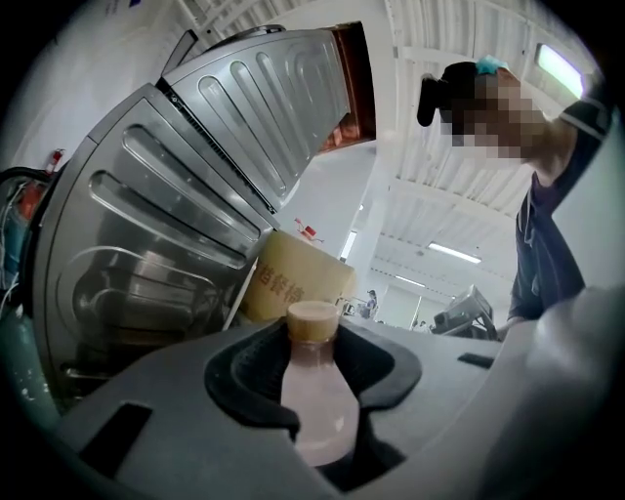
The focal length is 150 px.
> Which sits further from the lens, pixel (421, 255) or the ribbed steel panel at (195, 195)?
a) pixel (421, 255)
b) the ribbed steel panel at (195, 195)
a
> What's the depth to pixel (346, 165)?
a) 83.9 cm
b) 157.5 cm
b
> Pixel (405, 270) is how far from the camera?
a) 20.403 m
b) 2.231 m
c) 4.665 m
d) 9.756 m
c
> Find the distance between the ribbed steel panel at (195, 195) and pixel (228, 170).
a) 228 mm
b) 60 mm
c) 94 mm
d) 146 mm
c
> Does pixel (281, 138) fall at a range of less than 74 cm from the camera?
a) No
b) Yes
b
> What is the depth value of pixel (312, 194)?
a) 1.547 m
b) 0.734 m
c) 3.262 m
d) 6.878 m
a
